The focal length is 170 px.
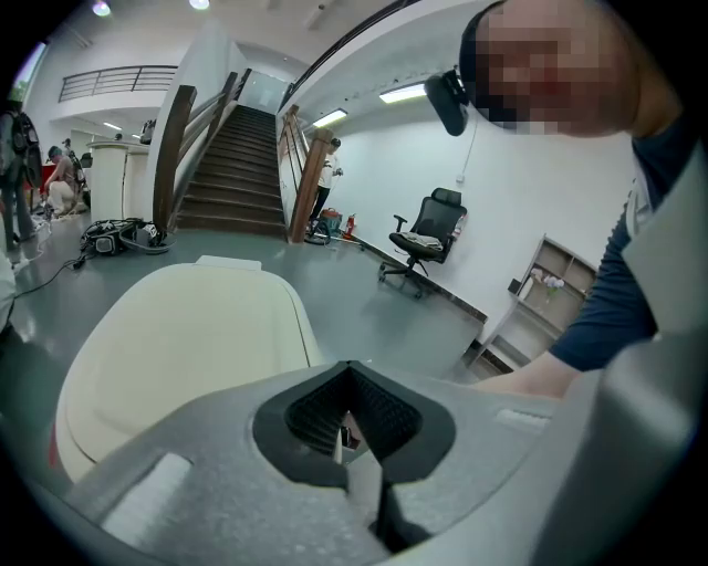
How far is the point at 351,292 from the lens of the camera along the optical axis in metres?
1.235

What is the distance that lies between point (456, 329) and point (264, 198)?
2541mm

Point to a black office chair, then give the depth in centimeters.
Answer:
(425, 226), 176.8 centimeters

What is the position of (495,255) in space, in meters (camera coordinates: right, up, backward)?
(1.424, 0.224, -1.343)

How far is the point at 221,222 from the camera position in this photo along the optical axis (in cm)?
140.1

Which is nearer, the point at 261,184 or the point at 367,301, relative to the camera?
the point at 367,301

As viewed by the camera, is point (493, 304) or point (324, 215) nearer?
point (493, 304)

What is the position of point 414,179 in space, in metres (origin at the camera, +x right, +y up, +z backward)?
(0.856, 1.346, -1.991)

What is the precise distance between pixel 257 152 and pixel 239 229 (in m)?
1.848

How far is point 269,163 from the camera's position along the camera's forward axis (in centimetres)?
228.5

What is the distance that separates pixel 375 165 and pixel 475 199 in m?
1.772

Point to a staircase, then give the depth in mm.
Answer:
(228, 182), 1646 mm

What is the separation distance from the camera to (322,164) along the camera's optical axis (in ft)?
5.128

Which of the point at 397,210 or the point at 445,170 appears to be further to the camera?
the point at 397,210

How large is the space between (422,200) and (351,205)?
1448 mm

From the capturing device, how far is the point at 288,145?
7.759 feet

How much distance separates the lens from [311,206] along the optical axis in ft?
5.694

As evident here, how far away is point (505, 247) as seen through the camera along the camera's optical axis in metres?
1.262

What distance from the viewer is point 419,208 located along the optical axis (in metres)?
1.971
